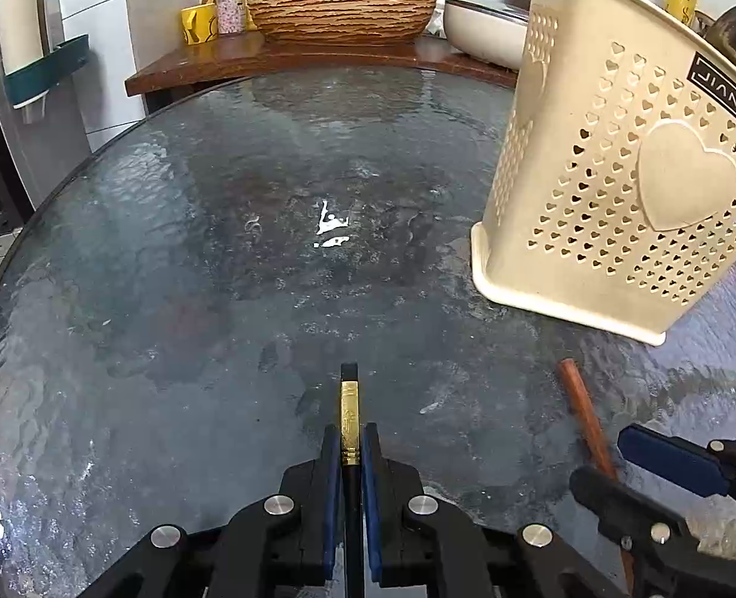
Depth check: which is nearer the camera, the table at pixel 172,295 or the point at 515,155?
the point at 515,155
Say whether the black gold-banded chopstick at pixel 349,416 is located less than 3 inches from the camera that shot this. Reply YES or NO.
NO
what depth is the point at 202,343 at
~5.8 inches
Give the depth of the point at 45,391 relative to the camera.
~4.8 inches
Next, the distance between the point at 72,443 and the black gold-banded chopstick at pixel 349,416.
~4.7 inches
